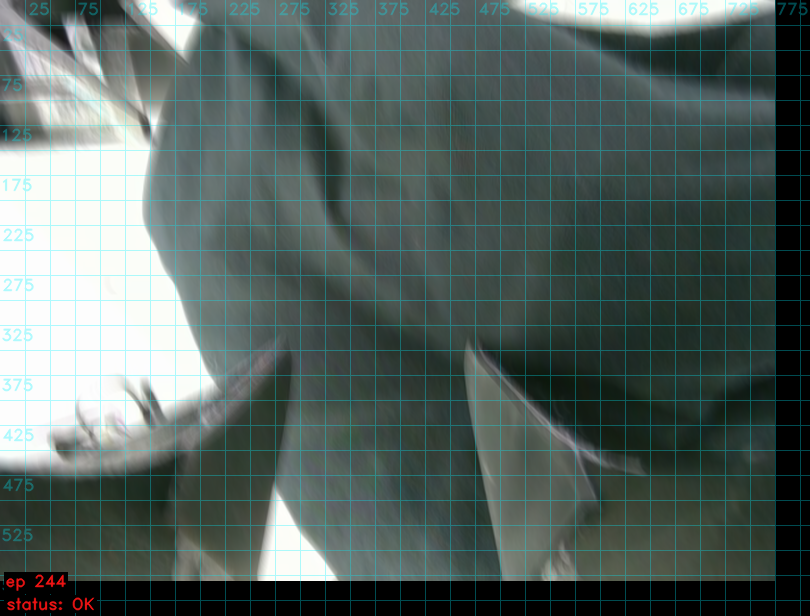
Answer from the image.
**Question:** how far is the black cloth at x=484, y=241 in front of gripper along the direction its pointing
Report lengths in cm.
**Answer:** 0.8 cm

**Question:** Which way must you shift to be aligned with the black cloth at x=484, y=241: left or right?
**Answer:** right

